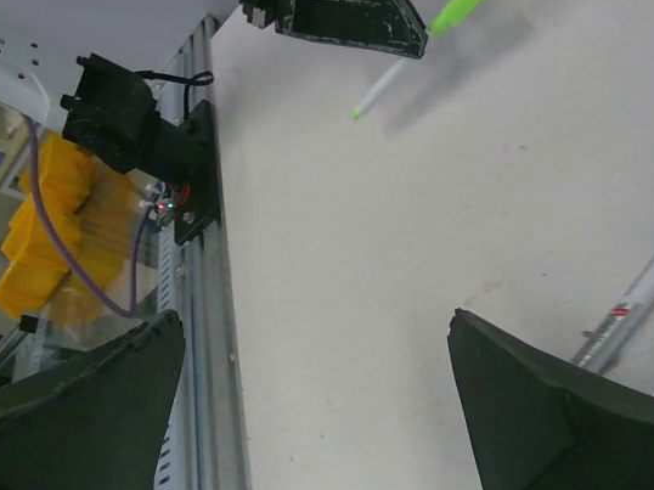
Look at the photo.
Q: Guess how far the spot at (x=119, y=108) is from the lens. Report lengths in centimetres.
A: 45.5 cm
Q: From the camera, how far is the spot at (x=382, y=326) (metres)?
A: 0.288 m
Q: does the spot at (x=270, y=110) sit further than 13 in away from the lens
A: yes
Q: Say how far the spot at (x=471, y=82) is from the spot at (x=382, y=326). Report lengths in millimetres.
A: 169 mm
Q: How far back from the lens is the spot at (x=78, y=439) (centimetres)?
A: 8.1 cm
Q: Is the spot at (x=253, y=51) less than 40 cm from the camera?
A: no
